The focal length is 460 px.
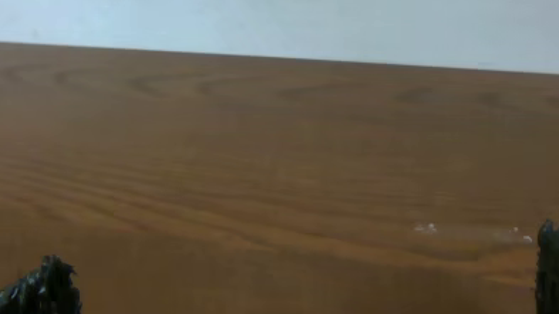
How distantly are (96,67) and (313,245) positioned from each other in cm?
44.2

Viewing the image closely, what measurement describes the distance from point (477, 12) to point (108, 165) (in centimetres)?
45.3

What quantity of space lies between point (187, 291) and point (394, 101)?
0.319 metres

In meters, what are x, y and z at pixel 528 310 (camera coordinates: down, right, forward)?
(0.096, 0.156, 0.290)

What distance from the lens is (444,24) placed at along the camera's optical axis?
0.560 meters

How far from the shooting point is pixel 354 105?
51.6 centimetres

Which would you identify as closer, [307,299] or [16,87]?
[307,299]

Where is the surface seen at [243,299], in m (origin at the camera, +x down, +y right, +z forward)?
(0.092, -0.023, 0.309)

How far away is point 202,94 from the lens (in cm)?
55.5

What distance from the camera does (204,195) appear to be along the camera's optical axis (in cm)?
39.9

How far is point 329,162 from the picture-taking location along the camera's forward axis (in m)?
0.428

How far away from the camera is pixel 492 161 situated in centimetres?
41.9

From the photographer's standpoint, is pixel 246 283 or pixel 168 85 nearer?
pixel 246 283

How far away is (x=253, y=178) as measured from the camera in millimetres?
415

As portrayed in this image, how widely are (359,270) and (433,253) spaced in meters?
0.056

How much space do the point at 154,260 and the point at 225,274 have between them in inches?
2.17

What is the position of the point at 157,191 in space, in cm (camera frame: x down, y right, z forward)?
(2.9, -10.5, 40.5)

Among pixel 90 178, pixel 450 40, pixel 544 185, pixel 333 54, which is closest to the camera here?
pixel 544 185

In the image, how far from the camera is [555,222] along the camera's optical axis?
0.351 m

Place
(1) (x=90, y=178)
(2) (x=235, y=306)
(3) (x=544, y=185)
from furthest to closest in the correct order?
(1) (x=90, y=178) > (3) (x=544, y=185) > (2) (x=235, y=306)

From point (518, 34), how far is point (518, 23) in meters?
0.014

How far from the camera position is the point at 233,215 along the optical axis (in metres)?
0.376

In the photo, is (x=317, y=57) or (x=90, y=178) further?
(x=317, y=57)
